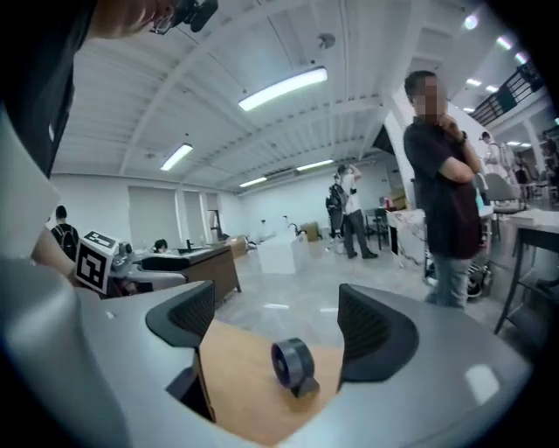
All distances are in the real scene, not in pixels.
The distance of point (231, 122) from point (258, 190) is about 3.39 meters.
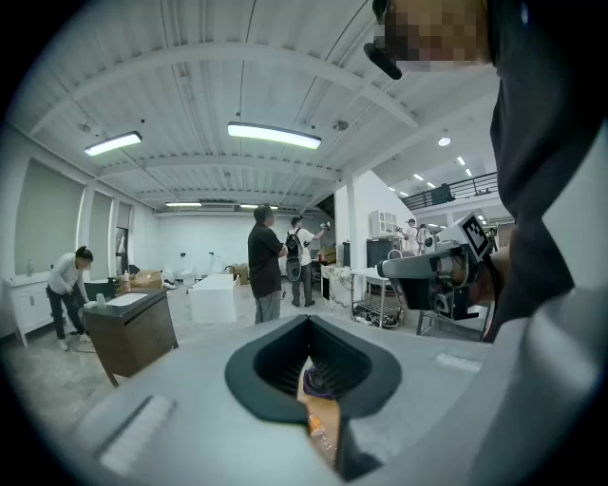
The distance of point (273, 247) from point (208, 260) is about 4.76 meters.
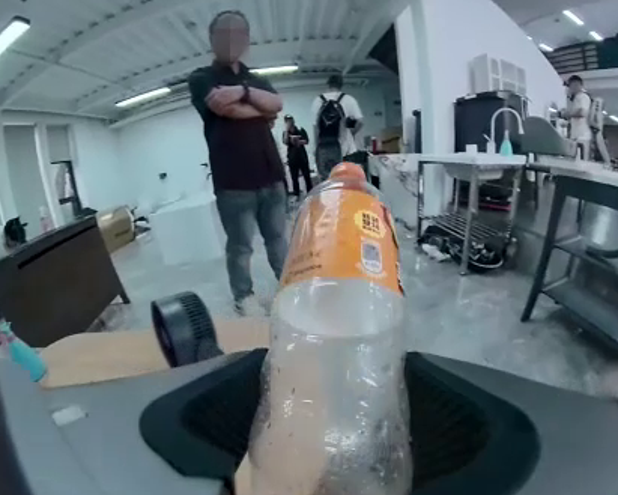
The distance of point (236, 62) from point (158, 107) is about 4.97 meters.
